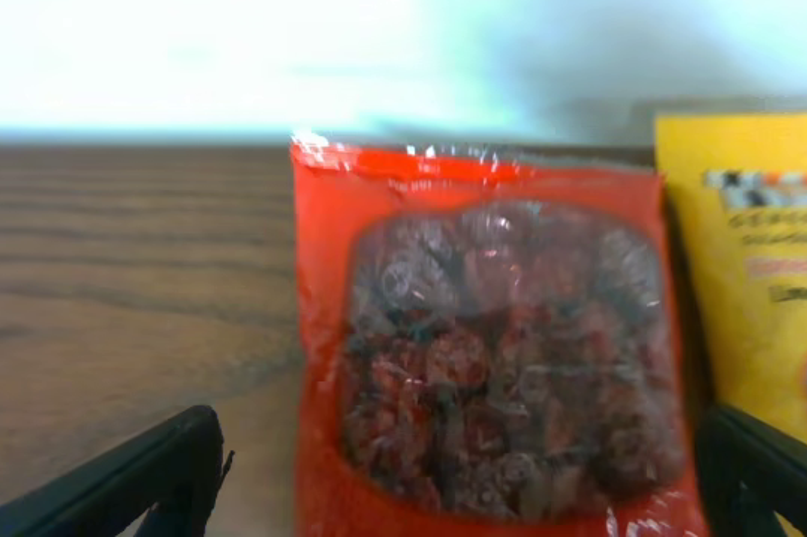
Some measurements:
How would the gripper need to translate, in its own coordinates, for its tips to touch the yellow packet at (803, 187)? In cm, please.
Answer:
Right by 10.1 centimeters, up by 3.4 centimeters, forward by 6.4 centimeters
What's the left-right separation from the fingertips to the Haribo bag at (493, 427)? In cm, please.
Answer:
Right by 0.9 centimeters
how far do the fingers have to go forward to get to the Haribo bag at (493, 427)
In cm, please.
Answer:
0.8 centimeters
